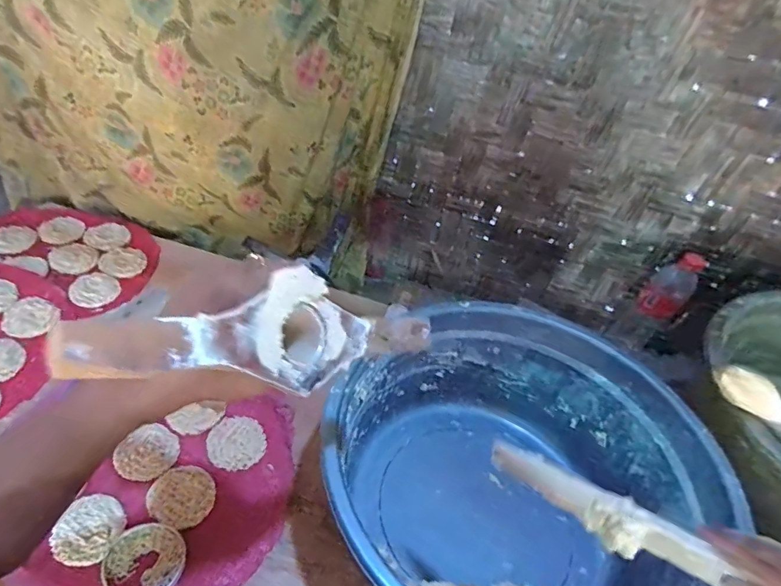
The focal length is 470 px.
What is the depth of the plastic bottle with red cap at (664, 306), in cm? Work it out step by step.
Opposite edges: (701, 255), (622, 343)
Physical span: about 21.2 cm
Apparent span = sqrt((701 - 622)^2 + (343 - 255)^2) = 118 px
Depth = focal length * physical span / apparent span = 470 * 21.2 / 118 = 84.4 cm
